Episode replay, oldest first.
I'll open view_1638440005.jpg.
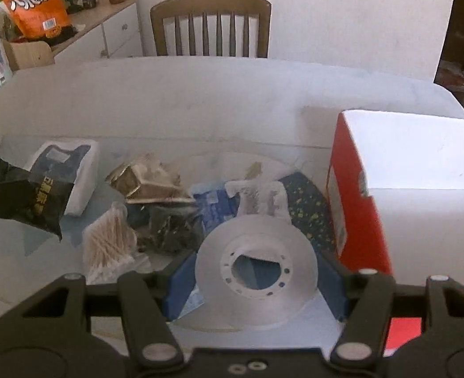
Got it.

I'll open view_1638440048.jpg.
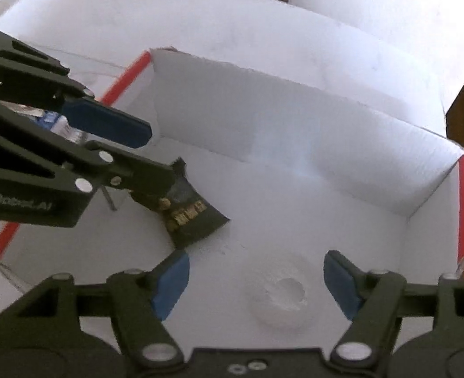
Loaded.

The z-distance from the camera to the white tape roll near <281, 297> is 24 centimeters.
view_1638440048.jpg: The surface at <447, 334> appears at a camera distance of 5 centimeters.
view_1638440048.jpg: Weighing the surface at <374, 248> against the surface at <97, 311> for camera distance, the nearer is the surface at <97, 311>.
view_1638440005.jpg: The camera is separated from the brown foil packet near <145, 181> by 33 centimeters.
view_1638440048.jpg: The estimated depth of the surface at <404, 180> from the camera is 25 centimeters.
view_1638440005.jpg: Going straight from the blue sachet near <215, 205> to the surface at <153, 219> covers 6 centimeters.
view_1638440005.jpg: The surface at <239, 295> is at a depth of 12 centimeters.
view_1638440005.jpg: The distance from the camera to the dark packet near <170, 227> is 31 centimeters.
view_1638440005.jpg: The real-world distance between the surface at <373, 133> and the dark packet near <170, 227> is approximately 23 centimeters.
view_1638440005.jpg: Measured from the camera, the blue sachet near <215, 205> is 32 centimeters away.
